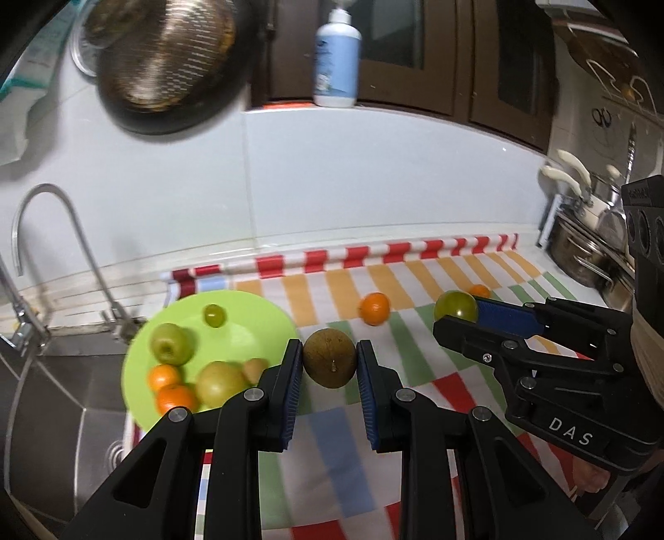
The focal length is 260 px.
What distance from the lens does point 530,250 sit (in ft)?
1.689

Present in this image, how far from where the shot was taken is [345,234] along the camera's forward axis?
0.406 m

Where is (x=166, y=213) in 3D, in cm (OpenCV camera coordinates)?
(-23.6, -10.0, 30.5)

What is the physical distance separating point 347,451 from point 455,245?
1.322 feet

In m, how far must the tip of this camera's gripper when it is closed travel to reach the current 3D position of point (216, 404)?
0.140

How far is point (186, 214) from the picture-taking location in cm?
31.8

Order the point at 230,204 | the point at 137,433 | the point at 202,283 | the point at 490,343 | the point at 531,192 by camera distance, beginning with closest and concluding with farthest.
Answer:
1. the point at 490,343
2. the point at 137,433
3. the point at 230,204
4. the point at 202,283
5. the point at 531,192

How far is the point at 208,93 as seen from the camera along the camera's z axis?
8.03 inches

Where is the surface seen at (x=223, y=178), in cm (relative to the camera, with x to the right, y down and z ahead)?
(-14.2, -14.1, 30.4)

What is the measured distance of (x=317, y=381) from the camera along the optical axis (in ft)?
0.371

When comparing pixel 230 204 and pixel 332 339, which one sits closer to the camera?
pixel 332 339

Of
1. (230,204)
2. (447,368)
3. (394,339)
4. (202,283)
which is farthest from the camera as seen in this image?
(202,283)

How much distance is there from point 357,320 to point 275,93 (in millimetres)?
355

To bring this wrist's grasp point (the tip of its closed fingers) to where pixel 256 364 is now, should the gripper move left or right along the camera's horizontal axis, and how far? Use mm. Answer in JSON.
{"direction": "left", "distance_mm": 72}

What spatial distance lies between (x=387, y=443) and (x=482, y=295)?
1.141ft

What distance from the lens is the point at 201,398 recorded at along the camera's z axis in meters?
0.194

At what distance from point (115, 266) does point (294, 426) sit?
1.258ft

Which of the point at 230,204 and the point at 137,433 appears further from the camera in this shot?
the point at 230,204

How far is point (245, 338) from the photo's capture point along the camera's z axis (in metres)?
0.291

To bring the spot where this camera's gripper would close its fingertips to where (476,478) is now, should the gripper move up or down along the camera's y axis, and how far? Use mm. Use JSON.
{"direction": "down", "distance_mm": 18}

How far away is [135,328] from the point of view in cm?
30.4

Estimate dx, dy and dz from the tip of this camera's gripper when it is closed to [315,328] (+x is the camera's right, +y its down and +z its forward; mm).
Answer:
(-17, 23, 185)

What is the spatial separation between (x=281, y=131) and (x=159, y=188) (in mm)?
186

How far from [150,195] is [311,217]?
247 mm

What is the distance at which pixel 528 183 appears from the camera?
429 mm

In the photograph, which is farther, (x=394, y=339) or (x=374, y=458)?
(x=394, y=339)

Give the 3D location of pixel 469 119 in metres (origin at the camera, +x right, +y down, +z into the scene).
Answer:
(0.284, -0.331, 0.380)
